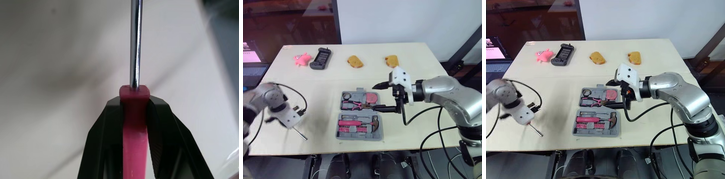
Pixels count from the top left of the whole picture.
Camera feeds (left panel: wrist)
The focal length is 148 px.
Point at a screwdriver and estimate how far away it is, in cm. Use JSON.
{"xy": [135, 48], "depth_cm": 8.2}
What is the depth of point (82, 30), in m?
0.11
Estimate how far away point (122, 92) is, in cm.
8.8
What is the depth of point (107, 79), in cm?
13.1
